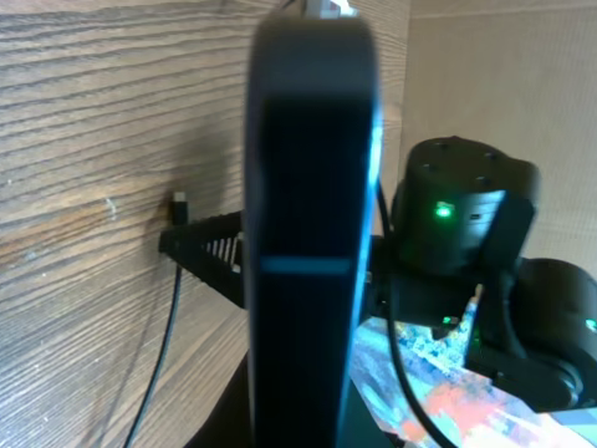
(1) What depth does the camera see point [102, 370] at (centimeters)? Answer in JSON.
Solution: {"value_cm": 27}
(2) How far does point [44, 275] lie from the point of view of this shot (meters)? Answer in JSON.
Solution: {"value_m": 0.22}
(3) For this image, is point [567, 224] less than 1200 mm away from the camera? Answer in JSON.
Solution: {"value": true}
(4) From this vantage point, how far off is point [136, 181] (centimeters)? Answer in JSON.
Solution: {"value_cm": 27}
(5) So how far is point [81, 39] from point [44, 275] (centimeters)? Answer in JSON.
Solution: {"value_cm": 14}
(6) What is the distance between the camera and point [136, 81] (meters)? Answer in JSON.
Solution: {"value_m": 0.26}
